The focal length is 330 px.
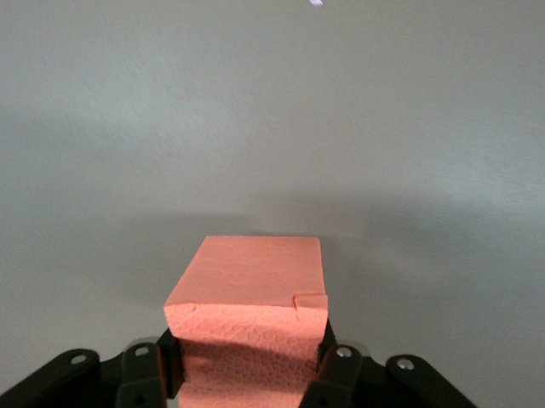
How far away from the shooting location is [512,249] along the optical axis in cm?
23.6

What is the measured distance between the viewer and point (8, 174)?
0.785 feet

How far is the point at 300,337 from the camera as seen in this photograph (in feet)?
0.399

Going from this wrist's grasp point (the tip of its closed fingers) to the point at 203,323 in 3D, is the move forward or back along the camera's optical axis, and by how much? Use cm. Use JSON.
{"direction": "back", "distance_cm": 4.2}

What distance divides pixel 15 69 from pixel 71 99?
42 millimetres

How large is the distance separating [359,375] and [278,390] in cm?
4.1

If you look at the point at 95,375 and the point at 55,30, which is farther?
the point at 55,30

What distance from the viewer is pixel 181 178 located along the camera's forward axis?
23.6 centimetres

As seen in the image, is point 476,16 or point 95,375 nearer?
point 95,375

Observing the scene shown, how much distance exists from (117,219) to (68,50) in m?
0.122

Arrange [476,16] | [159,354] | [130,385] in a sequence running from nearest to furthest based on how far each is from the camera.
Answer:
[130,385]
[159,354]
[476,16]

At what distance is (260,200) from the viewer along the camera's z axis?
0.776ft

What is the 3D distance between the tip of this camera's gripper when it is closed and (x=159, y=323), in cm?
12.0

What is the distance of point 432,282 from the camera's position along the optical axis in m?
0.241

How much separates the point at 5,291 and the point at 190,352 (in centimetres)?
21.5

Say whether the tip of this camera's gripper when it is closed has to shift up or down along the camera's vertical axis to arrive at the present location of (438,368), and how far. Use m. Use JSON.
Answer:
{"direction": "down", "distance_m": 0.061}

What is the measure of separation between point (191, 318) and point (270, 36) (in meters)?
0.188

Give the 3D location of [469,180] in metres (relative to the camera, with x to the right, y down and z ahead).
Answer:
(0.137, -0.019, 0.230)

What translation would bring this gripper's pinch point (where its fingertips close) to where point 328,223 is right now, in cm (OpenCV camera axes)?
(4.8, -5.1, 7.3)

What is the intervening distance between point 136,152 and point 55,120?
62mm

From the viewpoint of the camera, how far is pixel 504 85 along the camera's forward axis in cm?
22.1

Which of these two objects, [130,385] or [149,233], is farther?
[149,233]

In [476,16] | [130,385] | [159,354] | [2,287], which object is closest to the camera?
[130,385]

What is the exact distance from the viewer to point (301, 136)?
0.754 ft

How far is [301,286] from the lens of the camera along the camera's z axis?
0.131 m

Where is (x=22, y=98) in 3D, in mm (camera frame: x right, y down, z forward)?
(-179, -78, 232)

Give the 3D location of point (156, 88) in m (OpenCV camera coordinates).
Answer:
(-0.083, -0.083, 0.228)
